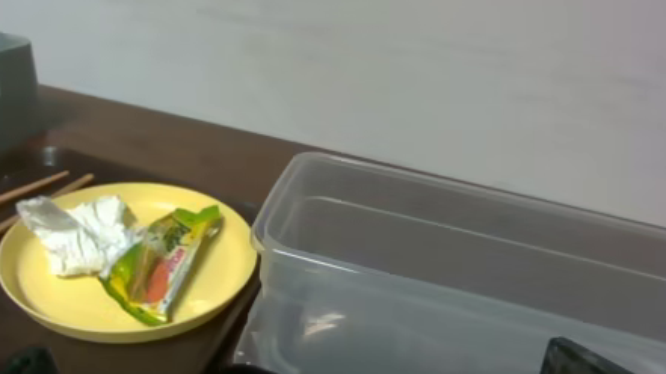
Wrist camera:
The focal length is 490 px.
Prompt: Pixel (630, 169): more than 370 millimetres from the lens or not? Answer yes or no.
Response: yes

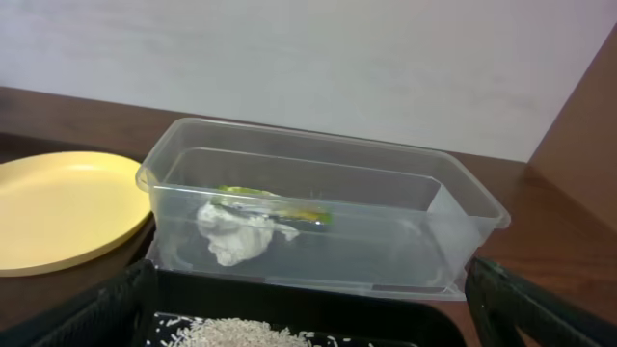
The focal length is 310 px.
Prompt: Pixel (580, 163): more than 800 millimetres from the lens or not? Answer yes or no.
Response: no

